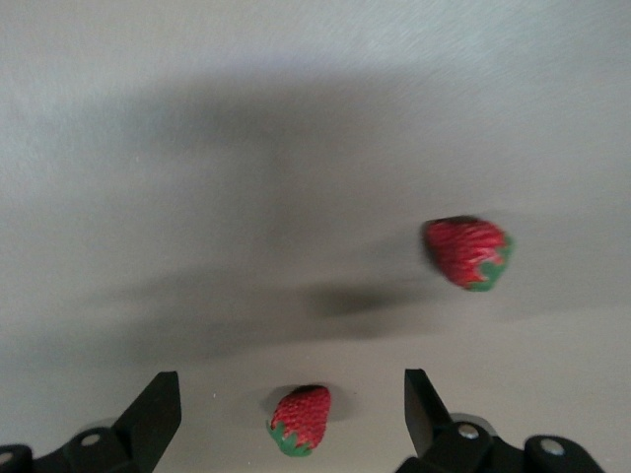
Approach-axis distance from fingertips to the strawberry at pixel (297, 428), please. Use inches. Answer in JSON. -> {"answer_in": 1.5}
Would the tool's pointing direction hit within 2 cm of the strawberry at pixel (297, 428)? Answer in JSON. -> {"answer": false}
